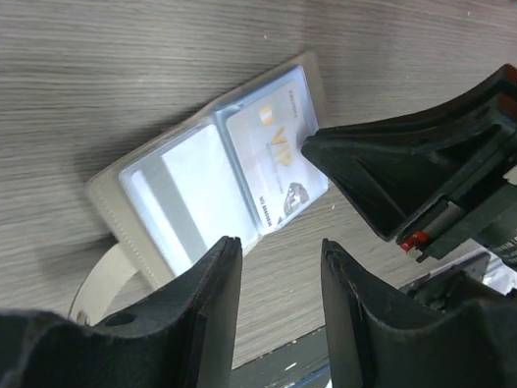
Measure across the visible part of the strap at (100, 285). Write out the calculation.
Real size ≈ 1.8 cm
Opposite edges: (87, 275), (114, 296)
Apparent size = √((114 - 87)² + (296 - 275)²) = 34 px
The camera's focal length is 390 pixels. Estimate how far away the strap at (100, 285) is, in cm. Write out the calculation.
Depth = focal length × real size / apparent size = 390 × 1.8 / 34 = 20.6 cm
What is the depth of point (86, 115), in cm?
17.8
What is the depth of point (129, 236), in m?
0.197
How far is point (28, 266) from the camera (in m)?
0.186
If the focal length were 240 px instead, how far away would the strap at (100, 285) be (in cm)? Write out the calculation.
Depth = focal length × real size / apparent size = 240 × 1.8 / 34 = 12.7 cm
